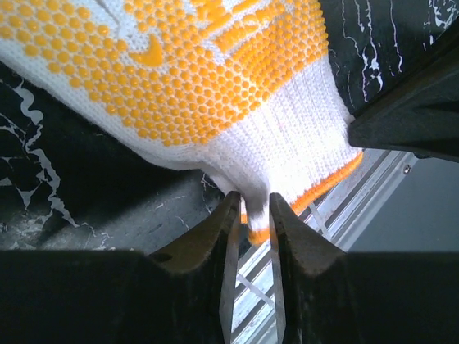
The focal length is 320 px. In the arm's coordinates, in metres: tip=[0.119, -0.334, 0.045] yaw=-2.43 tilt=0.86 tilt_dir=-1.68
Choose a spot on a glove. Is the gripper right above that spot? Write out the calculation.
Glove: at (195, 59)
Spot straight below the gripper: (254, 198)
Offset right in the image: about -0.022 m
Offset up in the image: about 0.062 m
Image right, in the arm's axes = (cos(yaw), sin(yaw)) = (cos(-2.43), sin(-2.43)) = (-0.757, -0.653)
Image up, in the arm's axes = (-sin(yaw), cos(yaw)) = (0.653, -0.757)
Move = offset right * image right + offset up * image up = -0.022 * (-0.757, -0.653) + 0.062 * (0.653, -0.757) = (0.057, -0.033) m
Goal = tip + move = (0.119, -0.334) + (0.057, -0.033) = (0.176, -0.367) m
Length of the move = sqrt(0.057^2 + (-0.033)^2) = 0.066 m
Lined up (within 0.02 m)? 0.066 >= 0.02, so no
